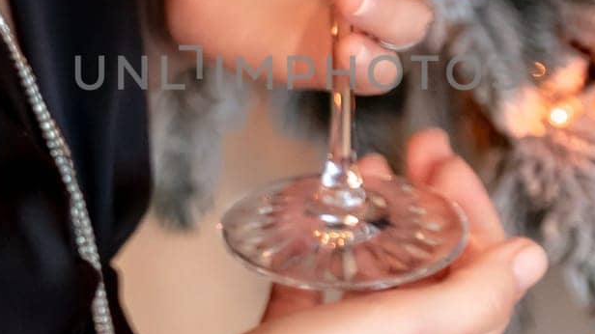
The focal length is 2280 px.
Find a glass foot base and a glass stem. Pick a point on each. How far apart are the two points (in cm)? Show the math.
Glass foot base: pixel (349, 236), depth ≈ 66.9 cm
Glass stem: pixel (339, 131), depth ≈ 67.6 cm
Offset across the image ≈ 3.1 cm
Depth offset = 67.6 - 66.9 = 0.7 cm
Straight-line distance = √(offset across the image² + depth offset²) = √(3.1² + 0.7²) = 3.2 cm
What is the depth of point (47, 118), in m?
0.66
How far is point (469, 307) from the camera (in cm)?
62.0
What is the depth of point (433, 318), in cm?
61.3
